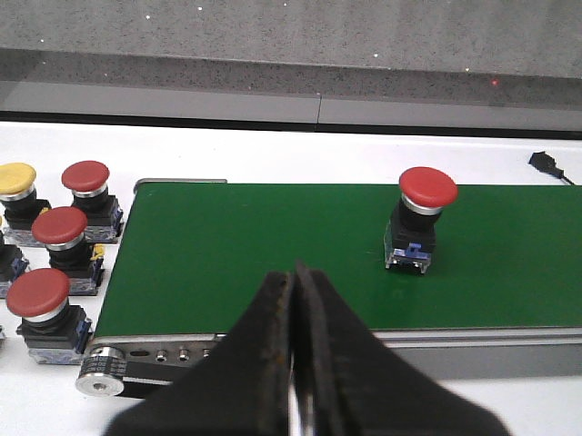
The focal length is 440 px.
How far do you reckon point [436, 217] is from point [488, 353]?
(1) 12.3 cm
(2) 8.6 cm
1
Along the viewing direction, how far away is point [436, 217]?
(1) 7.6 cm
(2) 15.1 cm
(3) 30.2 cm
3
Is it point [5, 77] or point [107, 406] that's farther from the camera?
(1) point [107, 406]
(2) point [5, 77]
2
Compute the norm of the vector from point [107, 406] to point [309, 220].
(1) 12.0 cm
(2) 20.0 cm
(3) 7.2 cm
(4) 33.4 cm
2
